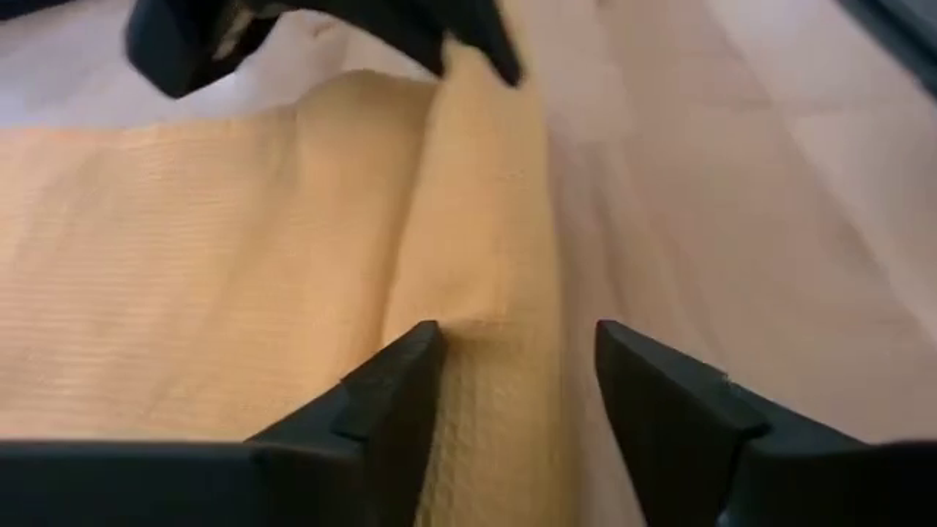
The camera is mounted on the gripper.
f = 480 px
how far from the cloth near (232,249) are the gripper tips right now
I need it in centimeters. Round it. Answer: 12 centimeters.
